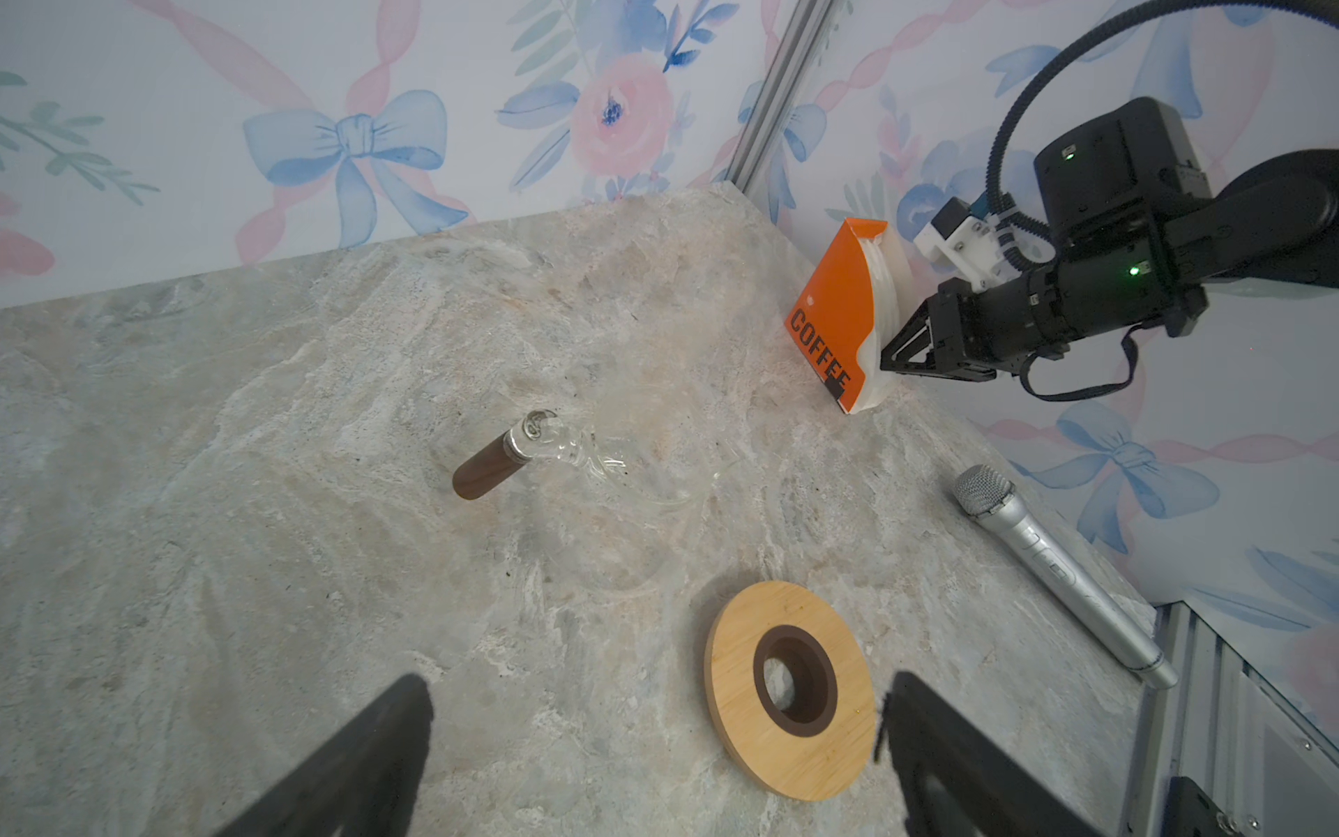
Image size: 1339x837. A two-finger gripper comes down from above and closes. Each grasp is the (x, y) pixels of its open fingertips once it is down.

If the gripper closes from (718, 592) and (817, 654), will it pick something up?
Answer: No

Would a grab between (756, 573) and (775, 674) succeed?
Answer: Yes

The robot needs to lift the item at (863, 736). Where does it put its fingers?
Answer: [[780, 685], [822, 818]]

